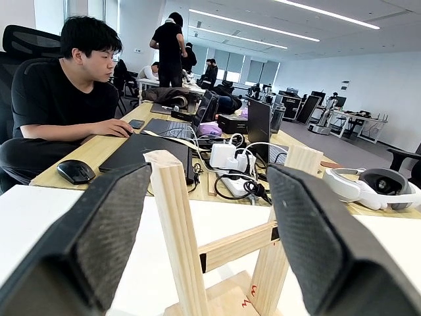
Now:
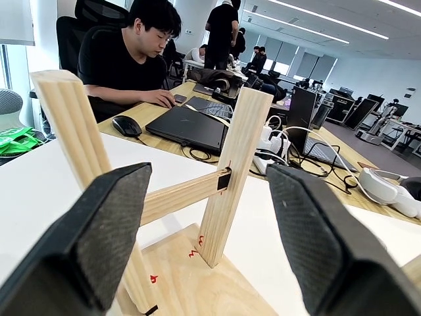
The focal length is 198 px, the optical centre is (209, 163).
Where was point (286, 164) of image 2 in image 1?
[255, 179]
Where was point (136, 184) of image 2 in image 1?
on the gripper
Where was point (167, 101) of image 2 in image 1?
[123, 130]
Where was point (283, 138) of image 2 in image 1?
[248, 154]
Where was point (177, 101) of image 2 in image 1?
[134, 128]
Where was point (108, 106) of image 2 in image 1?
[53, 146]
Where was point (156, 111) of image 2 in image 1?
[111, 144]
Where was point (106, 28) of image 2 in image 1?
[40, 61]
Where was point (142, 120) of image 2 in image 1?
[95, 159]
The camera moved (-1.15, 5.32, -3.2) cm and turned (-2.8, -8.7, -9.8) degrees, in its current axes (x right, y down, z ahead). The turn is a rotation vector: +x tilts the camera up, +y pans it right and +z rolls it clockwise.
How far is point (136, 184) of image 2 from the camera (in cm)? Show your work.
In image 1: it moves with the camera, so can't triangulate
Depth by eye ≈ 8.2 cm
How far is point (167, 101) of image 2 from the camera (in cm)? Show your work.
In image 1: (123, 130)
Lens distortion: small
With the camera's turn undone = (123, 130) rotated by (2.8, 8.7, 9.8) degrees = (163, 111)
Shift in y = 111 - 101 = 10 px
Pixels from centre = 111 - 163 = -52 px
Depth = (focal length · move down - pixels from centre · move ahead) / shift = (198 · 5.32 - (-52) · (-3.2)) / 10 = (1053.36 - 166.4) / 10 = 886.96 / 10 = 88.7 cm
